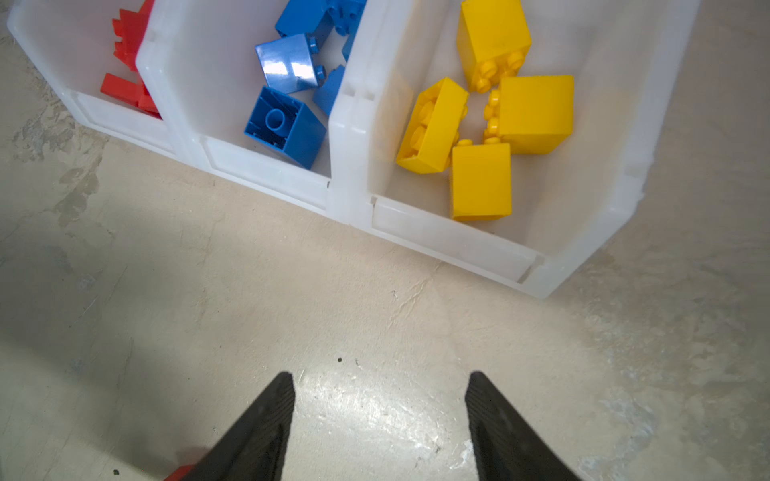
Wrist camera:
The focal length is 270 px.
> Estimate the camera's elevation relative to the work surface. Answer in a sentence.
It's 19.9 cm up.
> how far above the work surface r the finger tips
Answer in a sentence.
The tips are 10.3 cm up.
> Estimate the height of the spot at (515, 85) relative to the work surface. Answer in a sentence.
Its height is 3.6 cm.
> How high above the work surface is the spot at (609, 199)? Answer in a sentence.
Its height is 7.9 cm.
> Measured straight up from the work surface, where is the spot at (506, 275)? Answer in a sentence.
It's 3.6 cm up.
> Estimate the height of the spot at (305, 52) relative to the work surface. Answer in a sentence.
Its height is 3.1 cm.
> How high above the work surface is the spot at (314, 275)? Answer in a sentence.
Its height is 0.0 cm.
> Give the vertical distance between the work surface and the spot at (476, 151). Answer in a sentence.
It's 3.7 cm up.
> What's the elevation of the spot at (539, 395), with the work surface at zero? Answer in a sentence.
Its height is 0.0 cm.
